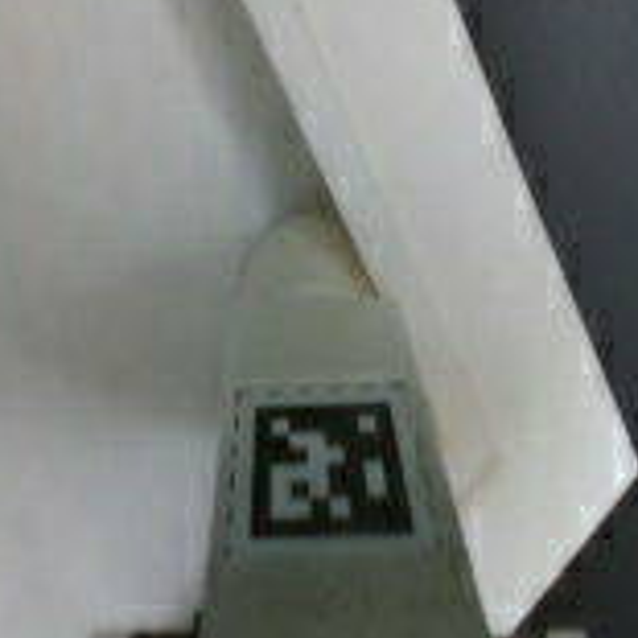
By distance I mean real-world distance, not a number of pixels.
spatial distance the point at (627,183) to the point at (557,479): 1.8 in
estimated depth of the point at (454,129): 4.5 in
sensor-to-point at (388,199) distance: 4.6 in
